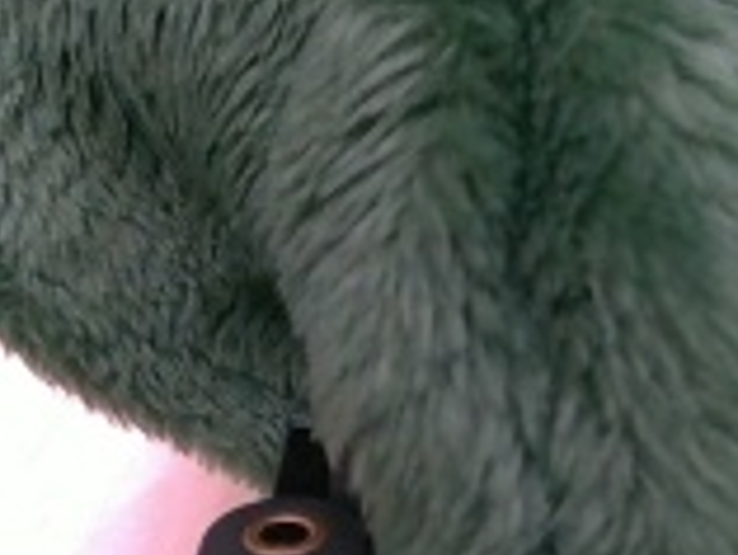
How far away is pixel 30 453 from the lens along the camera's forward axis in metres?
0.23

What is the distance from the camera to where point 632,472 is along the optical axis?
6.4 cm

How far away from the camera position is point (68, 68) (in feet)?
0.27

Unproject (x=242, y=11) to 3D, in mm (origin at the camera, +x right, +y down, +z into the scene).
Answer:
(-9, -19, 76)

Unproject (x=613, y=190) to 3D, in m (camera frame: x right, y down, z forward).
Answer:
(0.016, -0.006, 0.066)

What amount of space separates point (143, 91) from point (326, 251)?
2.1cm

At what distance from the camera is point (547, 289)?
67mm

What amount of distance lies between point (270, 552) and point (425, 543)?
0.044 ft

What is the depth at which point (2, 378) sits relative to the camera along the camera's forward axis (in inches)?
9.40

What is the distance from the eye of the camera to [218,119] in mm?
81

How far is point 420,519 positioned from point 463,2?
0.04 meters

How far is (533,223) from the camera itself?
0.223 feet

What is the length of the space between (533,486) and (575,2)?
3.2 cm

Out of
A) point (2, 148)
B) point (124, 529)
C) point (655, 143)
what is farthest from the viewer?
point (124, 529)

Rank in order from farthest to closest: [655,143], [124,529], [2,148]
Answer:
1. [124,529]
2. [2,148]
3. [655,143]

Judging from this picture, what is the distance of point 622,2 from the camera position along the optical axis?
6.7 cm

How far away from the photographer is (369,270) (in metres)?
0.07

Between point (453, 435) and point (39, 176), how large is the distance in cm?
4.2

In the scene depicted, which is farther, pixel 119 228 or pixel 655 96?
pixel 119 228

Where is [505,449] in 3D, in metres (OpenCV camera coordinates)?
(0.009, 0.011, 0.067)

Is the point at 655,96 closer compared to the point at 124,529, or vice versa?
the point at 655,96
